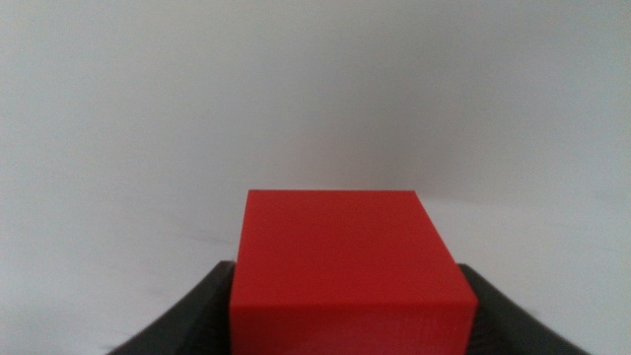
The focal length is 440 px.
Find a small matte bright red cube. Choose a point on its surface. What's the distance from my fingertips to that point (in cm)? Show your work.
Where the fingertips would meet: pixel (336, 299), depth ≈ 11.9 cm
Small matte bright red cube: pixel (351, 286), depth ≈ 8.9 cm
Ahead = object depth - fingertip depth = 8.9 - 11.9 = -3.0 cm
Right of the fingertips ≈ 0.1 cm
Down from the fingertips ≈ -1.1 cm
Distance = √(ahead² + right² + down²) = √((-3.0)² + 0.1² + (-1.1)²) = 3.2 cm
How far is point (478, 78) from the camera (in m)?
0.170
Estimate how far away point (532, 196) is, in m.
0.177
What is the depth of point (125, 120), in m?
0.176
